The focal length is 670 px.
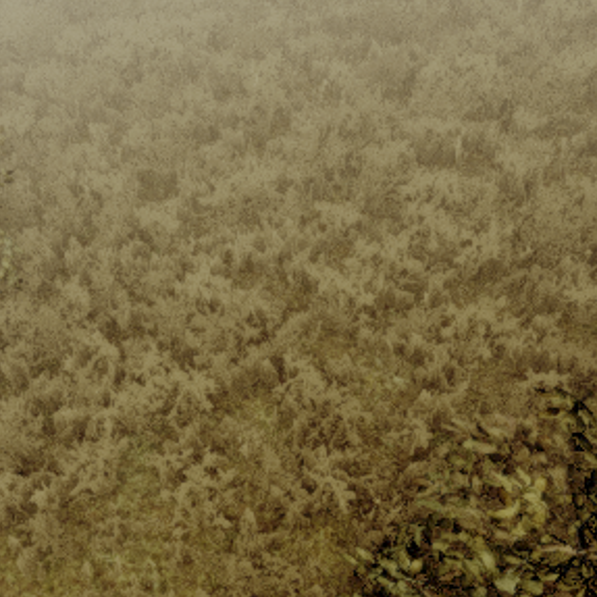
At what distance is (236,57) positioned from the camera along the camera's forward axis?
931 cm

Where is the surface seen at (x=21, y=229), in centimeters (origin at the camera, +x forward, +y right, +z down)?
(752, -325, -81)

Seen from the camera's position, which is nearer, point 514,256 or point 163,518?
point 163,518

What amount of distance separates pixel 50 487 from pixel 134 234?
10.9 ft

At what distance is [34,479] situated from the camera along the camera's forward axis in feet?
16.9

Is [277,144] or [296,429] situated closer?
[296,429]

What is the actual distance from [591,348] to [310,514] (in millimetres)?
2691

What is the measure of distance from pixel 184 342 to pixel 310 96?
4.38 metres

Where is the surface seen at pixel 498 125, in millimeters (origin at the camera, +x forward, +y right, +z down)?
(8366, 2078, -1816)

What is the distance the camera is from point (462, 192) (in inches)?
299

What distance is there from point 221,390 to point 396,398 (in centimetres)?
153

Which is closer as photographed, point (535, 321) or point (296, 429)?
point (296, 429)

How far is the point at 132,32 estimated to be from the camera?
9240 mm

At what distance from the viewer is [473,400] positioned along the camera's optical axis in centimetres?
606

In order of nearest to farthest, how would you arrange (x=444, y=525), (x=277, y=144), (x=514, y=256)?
(x=444, y=525) < (x=514, y=256) < (x=277, y=144)

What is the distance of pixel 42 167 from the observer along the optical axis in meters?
7.74

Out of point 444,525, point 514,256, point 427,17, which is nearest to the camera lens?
point 444,525

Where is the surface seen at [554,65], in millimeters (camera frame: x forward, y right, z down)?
(8829, 2748, -2533)

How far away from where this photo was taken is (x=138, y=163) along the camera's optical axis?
7579 millimetres

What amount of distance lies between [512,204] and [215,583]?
455 centimetres

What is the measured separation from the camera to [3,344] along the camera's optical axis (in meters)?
6.39

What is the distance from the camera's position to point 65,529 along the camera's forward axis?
199 inches

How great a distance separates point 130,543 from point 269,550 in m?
1.11
